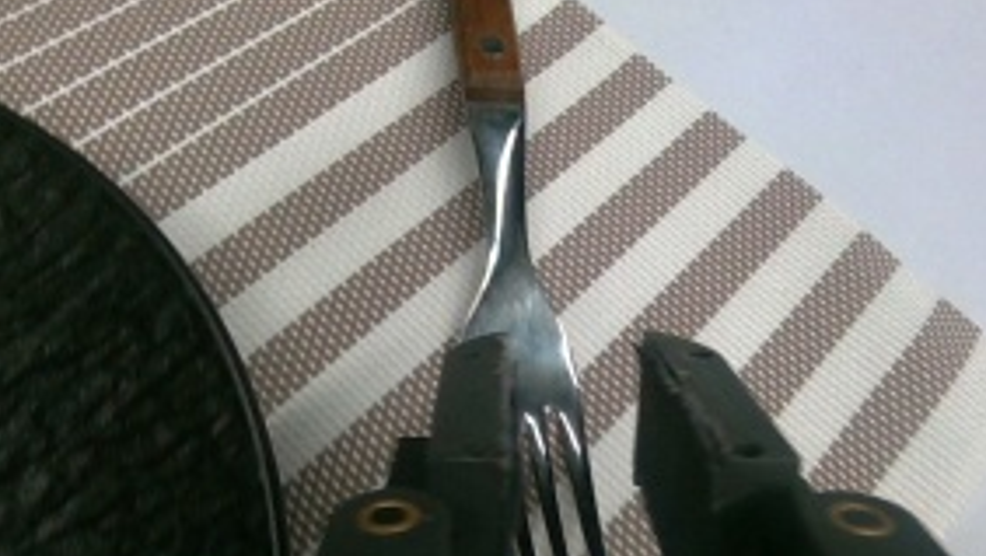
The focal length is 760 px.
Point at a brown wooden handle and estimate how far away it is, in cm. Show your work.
Pixel: (487, 47)
Edge pixels: (456, 19), (511, 11)
Apparent span = √((511 - 456)² + (19 - 11)²) = 56 px
Physical span ≈ 1.3 cm
Distance from the camera = focal length · physical span / apparent span = 760 · 1.3 / 56 = 17.6 cm
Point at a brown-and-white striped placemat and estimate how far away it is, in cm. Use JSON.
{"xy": [229, 57], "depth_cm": 16.7}
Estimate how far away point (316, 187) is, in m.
0.157
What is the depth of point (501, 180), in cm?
16.0
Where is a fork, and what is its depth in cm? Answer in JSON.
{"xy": [512, 312], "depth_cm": 15.1}
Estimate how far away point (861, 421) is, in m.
0.154
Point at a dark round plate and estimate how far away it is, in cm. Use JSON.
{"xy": [22, 484], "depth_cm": 11.2}
